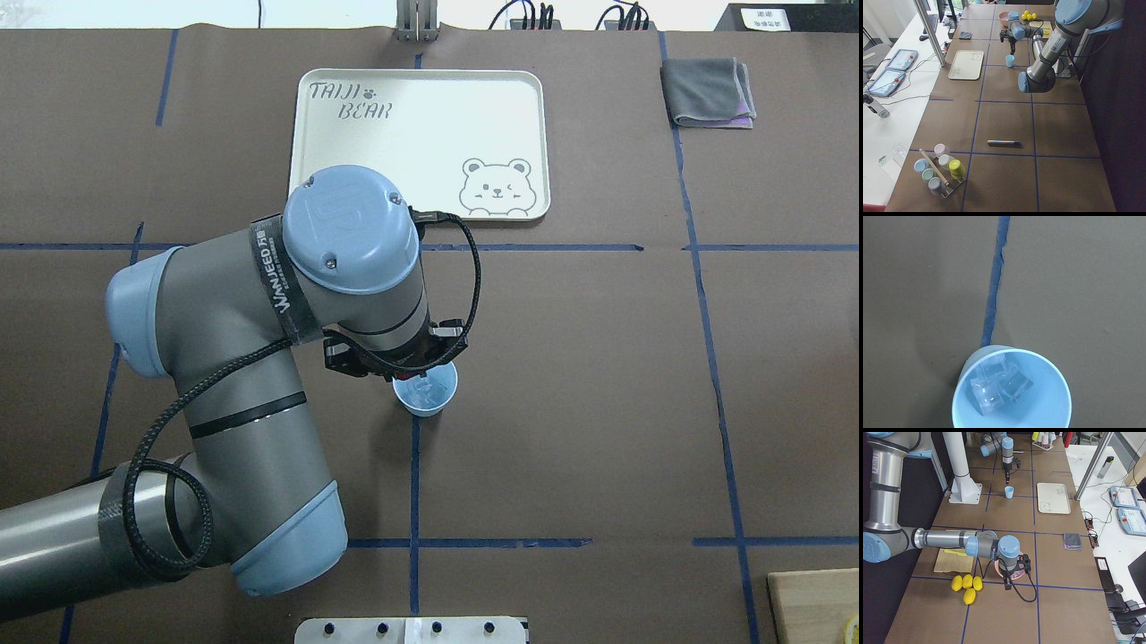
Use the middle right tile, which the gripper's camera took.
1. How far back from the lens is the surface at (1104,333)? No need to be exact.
Approximately 312 mm.
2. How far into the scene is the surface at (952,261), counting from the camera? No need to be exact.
Approximately 284 mm.
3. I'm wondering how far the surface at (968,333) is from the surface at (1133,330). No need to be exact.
Approximately 151 mm.
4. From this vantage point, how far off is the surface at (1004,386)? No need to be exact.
Approximately 291 mm.
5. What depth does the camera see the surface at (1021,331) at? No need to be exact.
Approximately 300 mm.
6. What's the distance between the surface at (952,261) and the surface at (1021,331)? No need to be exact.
Approximately 87 mm.
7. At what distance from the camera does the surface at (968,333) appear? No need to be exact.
Approximately 292 mm.
